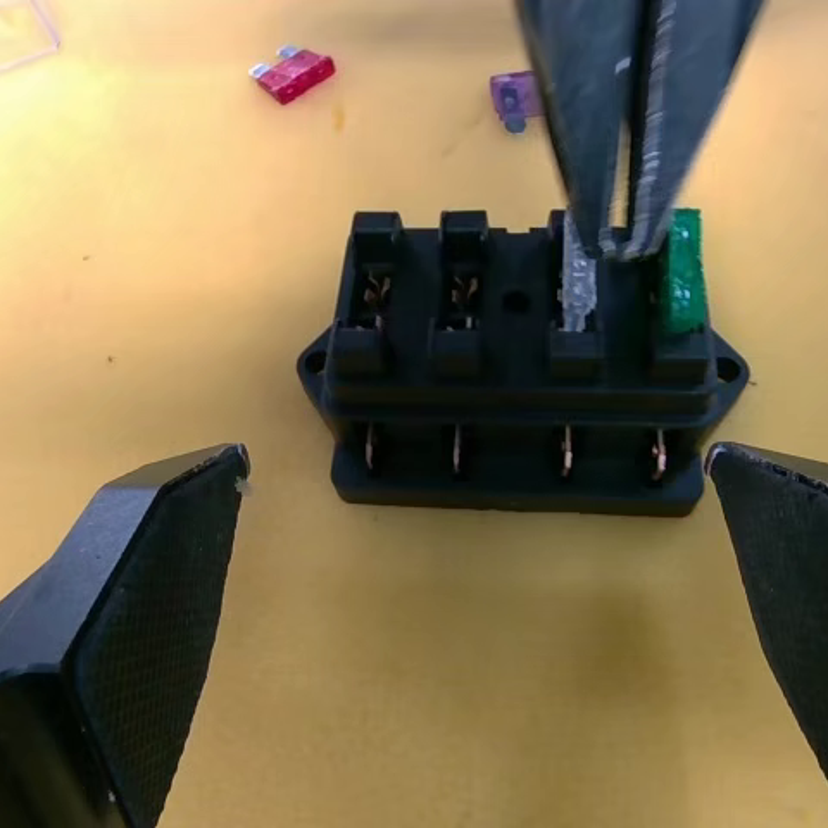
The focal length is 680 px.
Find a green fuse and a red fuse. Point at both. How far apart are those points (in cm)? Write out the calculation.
Green fuse: at (683, 278), depth ≈ 9.9 cm
Red fuse: at (294, 75), depth ≈ 18.1 cm
Difference in the image plane ≈ 10.0 cm
Depth difference = 18.1 - 9.9 = 8.2 cm
Straight-line distance = sqrt(difference in the image plane^2 + depth difference^2) = sqrt(10.0^2 + 8.2^2) = 12.9 cm
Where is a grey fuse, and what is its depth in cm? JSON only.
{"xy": [580, 299], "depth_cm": 10.4}
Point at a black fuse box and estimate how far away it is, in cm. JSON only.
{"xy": [516, 371], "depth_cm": 10.4}
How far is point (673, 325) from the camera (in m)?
0.098
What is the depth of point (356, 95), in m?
0.180
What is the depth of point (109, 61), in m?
0.200
